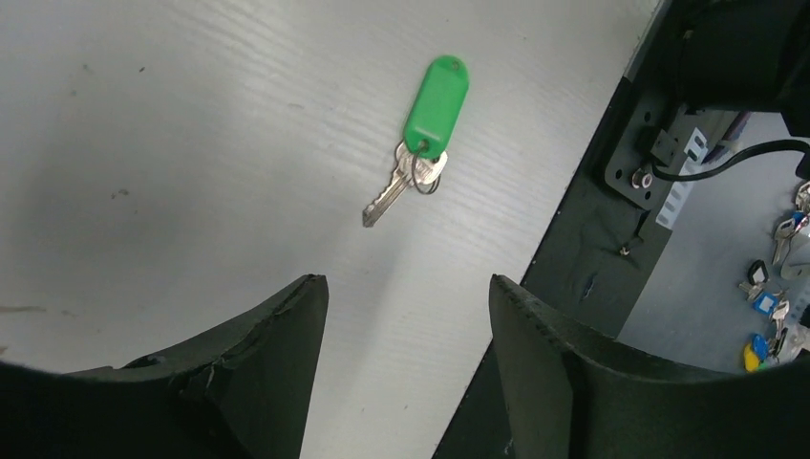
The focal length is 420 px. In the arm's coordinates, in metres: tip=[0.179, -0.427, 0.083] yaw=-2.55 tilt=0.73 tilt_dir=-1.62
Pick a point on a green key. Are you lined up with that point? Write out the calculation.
Green key: pixel (445, 83)
Going straight down, the gripper lands at: (349, 237)
Error right in the image ≈ 0.049 m
Error up in the image ≈ 0.069 m
Image right, in the arm's axes = (cos(yaw), sin(yaw)) = (cos(-2.55), sin(-2.55)) = (-0.830, -0.558)
Image up, in the arm's axes = (-sin(yaw), cos(yaw)) = (0.558, -0.830)
Move = error right * image right + error up * image up = 0.049 * (-0.830, -0.558) + 0.069 * (0.558, -0.830) = (-0.002, -0.085) m
Goal = tip + move = (0.179, -0.427) + (-0.002, -0.085) = (0.177, -0.512) m
Length of the move = sqrt((-0.002)^2 + (-0.085)^2) = 0.085 m
Lined up (within 0.02 m)? 0.085 >= 0.02, so no
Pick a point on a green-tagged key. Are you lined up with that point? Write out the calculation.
Green-tagged key: pixel (420, 157)
Going straight down, the gripper lands at: (349, 237)
Error right in the image ≈ 0.037 m
Error up in the image ≈ 0.035 m
Image right, in the arm's axes = (cos(yaw), sin(yaw)) = (cos(-2.55), sin(-2.55)) = (-0.830, -0.558)
Image up, in the arm's axes = (-sin(yaw), cos(yaw)) = (0.558, -0.830)
Move = error right * image right + error up * image up = 0.037 * (-0.830, -0.558) + 0.035 * (0.558, -0.830) = (-0.011, -0.050) m
Goal = tip + move = (0.179, -0.427) + (-0.011, -0.050) = (0.168, -0.477) m
Length of the move = sqrt((-0.011)^2 + (-0.050)^2) = 0.051 m
Lined up (within 0.02 m)? 0.051 >= 0.02, so no
